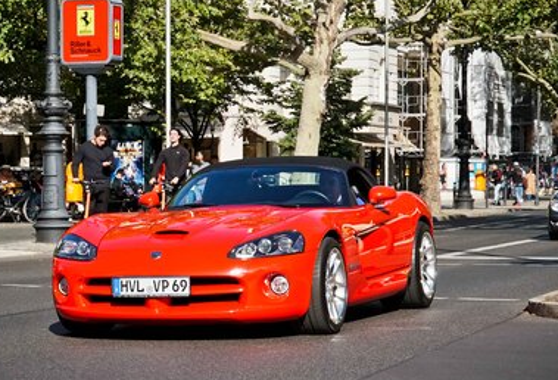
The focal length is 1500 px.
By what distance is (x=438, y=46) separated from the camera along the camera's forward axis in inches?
1918

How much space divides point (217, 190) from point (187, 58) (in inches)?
1178

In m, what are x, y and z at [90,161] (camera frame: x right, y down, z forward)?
(-3.07, -0.47, 24.33)

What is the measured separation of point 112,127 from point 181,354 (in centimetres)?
2868

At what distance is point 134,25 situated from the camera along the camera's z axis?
3701 cm

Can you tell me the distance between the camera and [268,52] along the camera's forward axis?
39.8 meters

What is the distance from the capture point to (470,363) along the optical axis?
9.48m

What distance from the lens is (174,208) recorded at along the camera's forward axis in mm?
12012

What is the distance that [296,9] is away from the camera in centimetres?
4067

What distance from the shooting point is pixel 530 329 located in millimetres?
11582

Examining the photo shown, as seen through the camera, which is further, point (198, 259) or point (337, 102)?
point (337, 102)

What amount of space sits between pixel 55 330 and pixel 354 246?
94.5 inches

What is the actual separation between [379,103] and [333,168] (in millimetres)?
62950

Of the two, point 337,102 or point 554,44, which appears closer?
point 337,102

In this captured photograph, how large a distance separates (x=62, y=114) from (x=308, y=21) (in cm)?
1511

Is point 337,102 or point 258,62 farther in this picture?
point 337,102

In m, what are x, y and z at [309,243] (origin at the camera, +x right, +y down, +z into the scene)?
(0.22, 0.39, 10.76)

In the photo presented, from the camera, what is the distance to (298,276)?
10624 mm

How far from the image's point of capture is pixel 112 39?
26743 mm

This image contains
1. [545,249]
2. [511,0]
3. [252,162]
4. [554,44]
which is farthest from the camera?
[554,44]

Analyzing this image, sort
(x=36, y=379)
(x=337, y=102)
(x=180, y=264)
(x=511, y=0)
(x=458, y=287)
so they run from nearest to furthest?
(x=36, y=379)
(x=180, y=264)
(x=458, y=287)
(x=511, y=0)
(x=337, y=102)

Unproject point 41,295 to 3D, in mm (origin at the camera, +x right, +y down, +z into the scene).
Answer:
(-2428, 1079, 15285)

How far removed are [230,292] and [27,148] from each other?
5081 cm
